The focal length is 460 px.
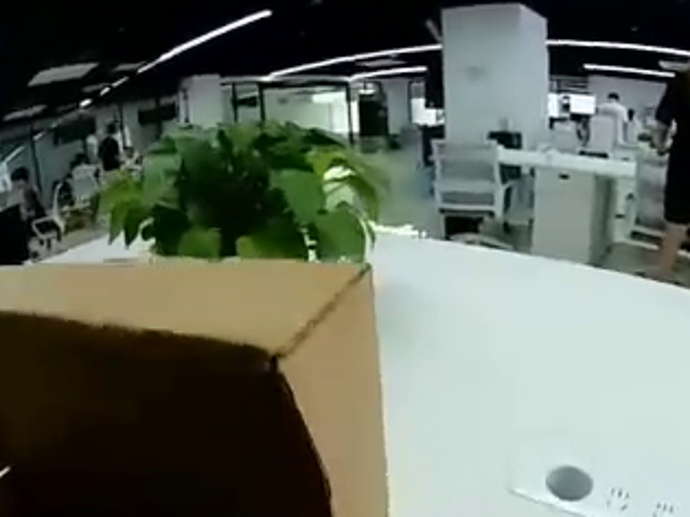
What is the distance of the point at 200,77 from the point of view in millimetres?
5572

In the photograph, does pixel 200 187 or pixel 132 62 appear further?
pixel 132 62

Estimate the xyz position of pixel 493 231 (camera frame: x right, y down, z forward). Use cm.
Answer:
(103.3, -21.0, 312.6)

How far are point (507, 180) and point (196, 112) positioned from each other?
4.22 metres

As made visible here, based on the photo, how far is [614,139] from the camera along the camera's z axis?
4461mm

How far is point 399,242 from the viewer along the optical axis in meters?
1.04

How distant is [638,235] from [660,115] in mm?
816

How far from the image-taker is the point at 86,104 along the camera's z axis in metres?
5.18

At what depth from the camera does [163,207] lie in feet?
1.72

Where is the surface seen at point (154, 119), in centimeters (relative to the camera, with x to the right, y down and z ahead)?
(-253.7, -194.0, 568.0)

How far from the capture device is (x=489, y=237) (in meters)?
3.09

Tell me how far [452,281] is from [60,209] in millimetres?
5425

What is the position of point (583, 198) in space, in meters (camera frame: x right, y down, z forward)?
(1.476, -0.424, 2.621)

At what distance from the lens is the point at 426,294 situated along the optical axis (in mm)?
731

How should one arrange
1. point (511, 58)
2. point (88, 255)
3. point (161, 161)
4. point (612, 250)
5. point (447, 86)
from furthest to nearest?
1. point (447, 86)
2. point (511, 58)
3. point (612, 250)
4. point (88, 255)
5. point (161, 161)

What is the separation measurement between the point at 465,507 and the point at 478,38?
550.6 centimetres

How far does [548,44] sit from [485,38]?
1247 millimetres

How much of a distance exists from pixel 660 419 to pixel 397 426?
0.28 m

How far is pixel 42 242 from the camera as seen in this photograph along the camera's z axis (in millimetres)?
4321

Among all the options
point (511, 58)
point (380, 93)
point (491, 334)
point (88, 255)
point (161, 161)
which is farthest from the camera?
point (380, 93)

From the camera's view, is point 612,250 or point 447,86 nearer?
point 612,250

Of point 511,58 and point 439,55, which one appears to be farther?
point 439,55

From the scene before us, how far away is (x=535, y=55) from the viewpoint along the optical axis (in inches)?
189.70
